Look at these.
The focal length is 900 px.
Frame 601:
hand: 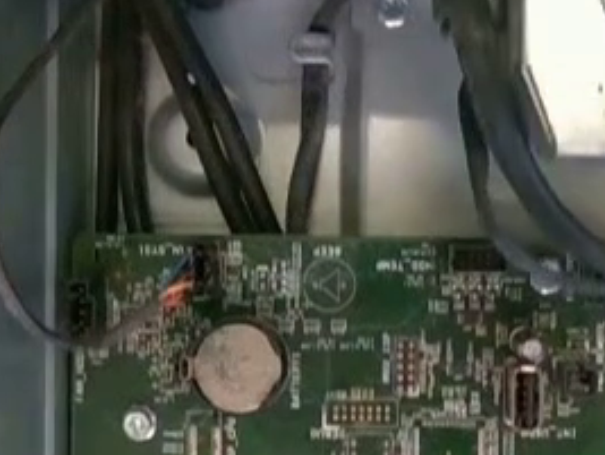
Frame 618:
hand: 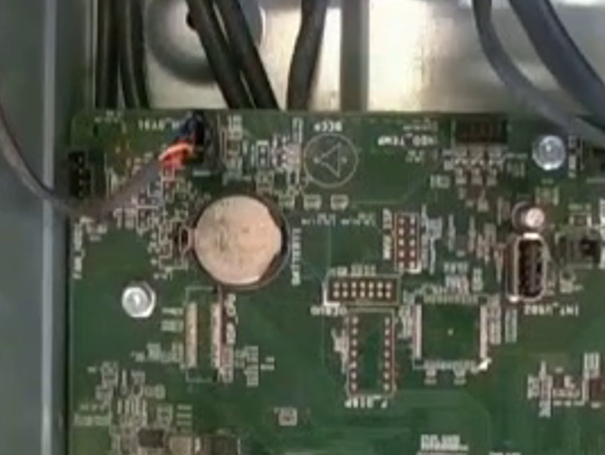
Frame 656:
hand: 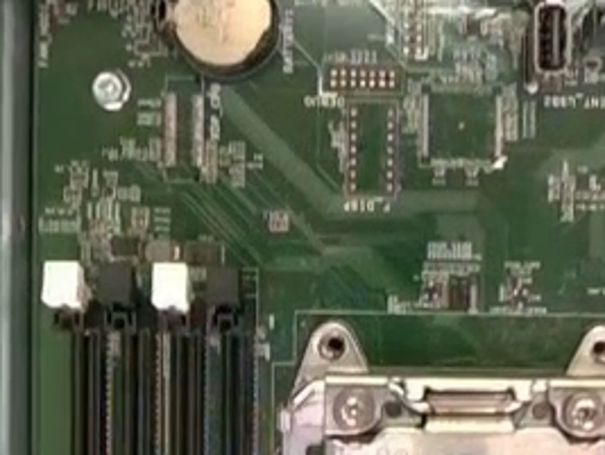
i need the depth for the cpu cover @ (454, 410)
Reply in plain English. Depth: 17.7 cm.
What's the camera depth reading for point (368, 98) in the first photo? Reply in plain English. 22.5 cm from the camera.
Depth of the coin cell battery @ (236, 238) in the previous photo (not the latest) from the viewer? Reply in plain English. I'd say 20.5 cm.
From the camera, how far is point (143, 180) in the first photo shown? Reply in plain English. 23.2 cm.
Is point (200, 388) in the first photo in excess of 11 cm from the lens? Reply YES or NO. YES.
